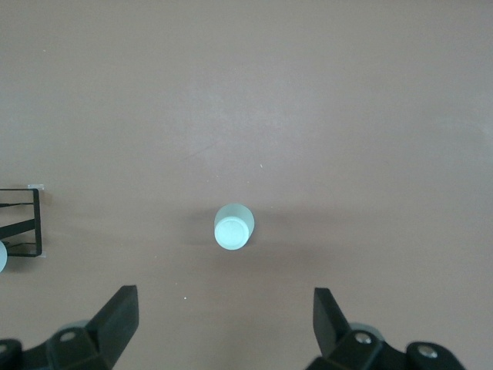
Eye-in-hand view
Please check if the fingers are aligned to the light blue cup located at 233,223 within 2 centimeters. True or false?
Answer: False
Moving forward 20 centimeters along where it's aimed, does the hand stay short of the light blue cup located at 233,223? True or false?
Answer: True
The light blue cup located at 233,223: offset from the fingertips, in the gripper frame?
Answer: Left by 1.0 centimeters, down by 3.7 centimeters and forward by 32.0 centimeters
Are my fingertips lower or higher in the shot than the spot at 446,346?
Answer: Higher
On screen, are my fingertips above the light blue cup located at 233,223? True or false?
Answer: False
